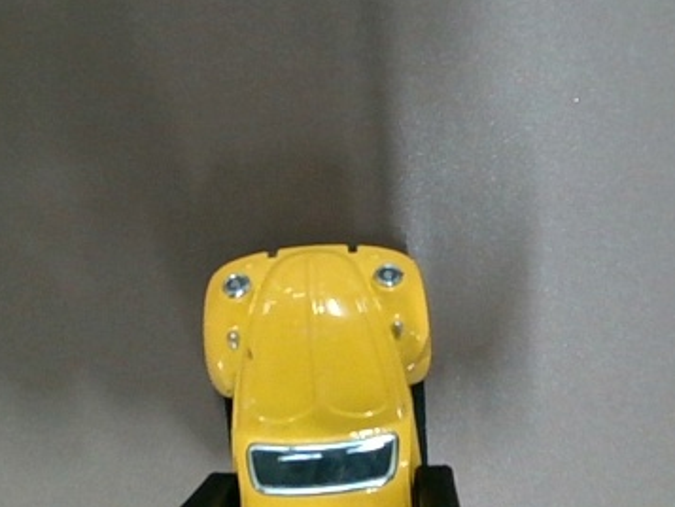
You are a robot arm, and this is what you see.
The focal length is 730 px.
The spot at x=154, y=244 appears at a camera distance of 16.3 cm.
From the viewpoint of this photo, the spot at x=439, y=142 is 15.5 cm away.
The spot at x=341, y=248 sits 15.1 cm from the camera.
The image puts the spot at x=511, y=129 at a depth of 15.5 cm.
